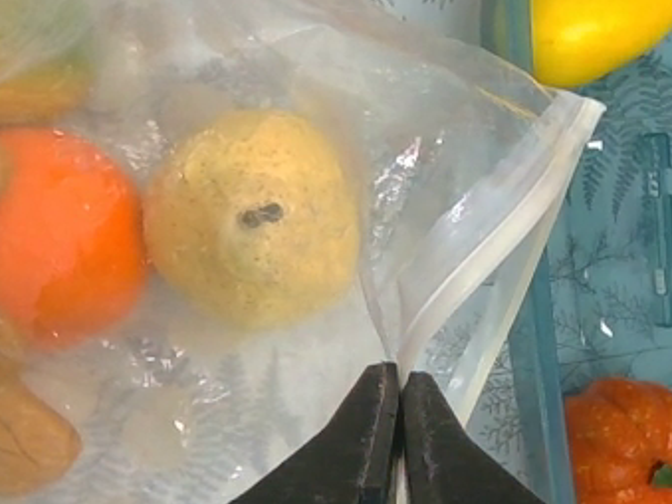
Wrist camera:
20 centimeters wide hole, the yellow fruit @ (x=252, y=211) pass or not yes
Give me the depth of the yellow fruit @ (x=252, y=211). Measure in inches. ~9.9 inches
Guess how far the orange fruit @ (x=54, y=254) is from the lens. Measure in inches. ~9.5 inches
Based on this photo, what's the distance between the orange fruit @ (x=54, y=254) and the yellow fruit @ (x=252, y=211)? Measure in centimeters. ~6.3 centimeters
